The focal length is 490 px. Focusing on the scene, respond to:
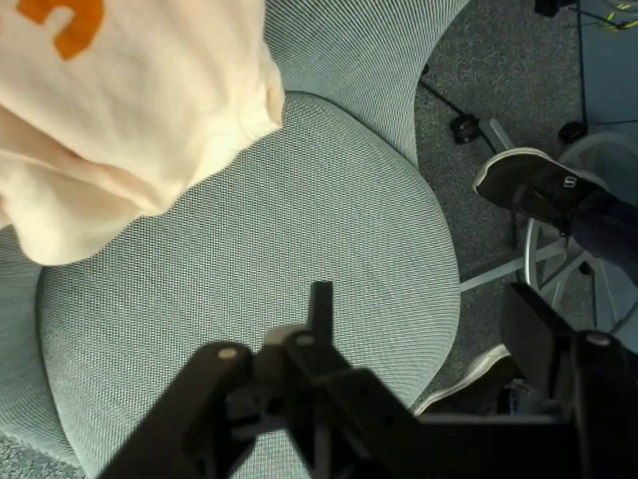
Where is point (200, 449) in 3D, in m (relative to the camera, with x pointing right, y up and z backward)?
(-0.022, -0.038, -0.090)

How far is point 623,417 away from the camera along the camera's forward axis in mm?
87

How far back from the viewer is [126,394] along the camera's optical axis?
1.445ft

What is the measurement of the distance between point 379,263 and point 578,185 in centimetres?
56.1

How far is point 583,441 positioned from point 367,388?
0.038 metres

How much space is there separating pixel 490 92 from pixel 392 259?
84.9 centimetres

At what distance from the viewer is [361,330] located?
53.5 centimetres

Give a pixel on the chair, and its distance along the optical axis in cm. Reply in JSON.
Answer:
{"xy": [276, 219], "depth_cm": 47.6}

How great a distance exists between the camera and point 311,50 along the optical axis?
39.7cm

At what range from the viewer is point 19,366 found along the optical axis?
16.03 inches

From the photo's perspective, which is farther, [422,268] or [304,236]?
[422,268]

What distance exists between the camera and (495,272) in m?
1.205

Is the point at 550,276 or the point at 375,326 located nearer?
the point at 375,326

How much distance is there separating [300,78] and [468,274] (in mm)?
904

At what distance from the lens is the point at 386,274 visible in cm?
54.2

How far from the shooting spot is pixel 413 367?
1.895ft

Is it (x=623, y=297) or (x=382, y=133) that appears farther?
(x=623, y=297)

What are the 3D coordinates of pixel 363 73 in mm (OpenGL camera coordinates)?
(41, 152, -447)
